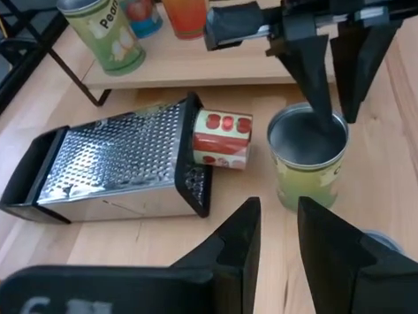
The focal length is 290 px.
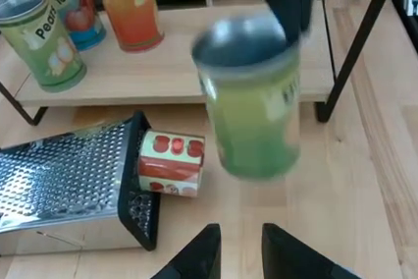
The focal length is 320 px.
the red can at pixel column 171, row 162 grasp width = 59 millimeters
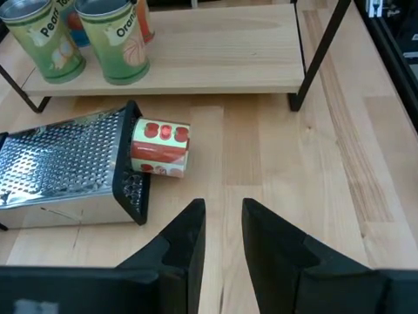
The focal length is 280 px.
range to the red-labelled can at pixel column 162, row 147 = 297 millimeters
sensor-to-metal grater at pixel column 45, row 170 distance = 294 millimeters
